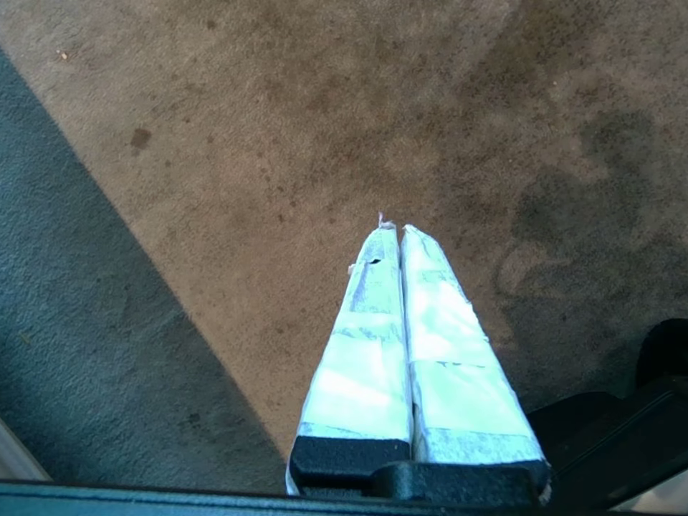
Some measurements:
Q: Identify the one closer to the camera: the spot at column 73, row 438 or the spot at column 465, row 194.
A: the spot at column 465, row 194
Q: Is the spot at column 294, row 382 less than 50 inches from the camera?
A: yes
Q: Calculate the distance from the spot at column 73, row 438 to the spot at column 610, row 479. Round it. Say it as you would aloud.
A: twenty-three inches
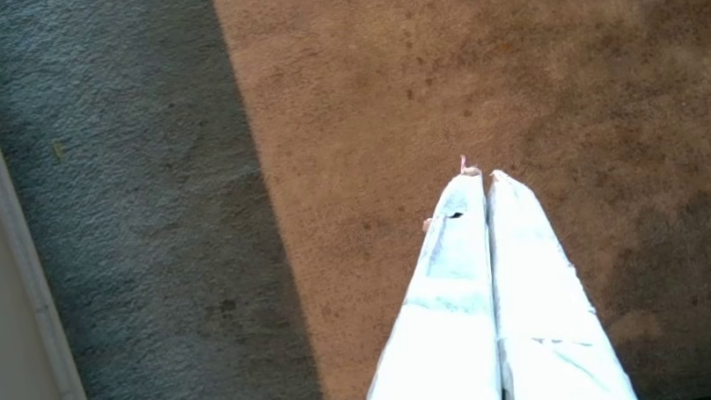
Q: Is the spot at column 678, row 322 less than 10 inches from the camera?
A: no
Q: Calculate the distance from the spot at column 404, row 57 to the spot at column 496, row 140. Round it. Say it as you would aloud.
A: four inches
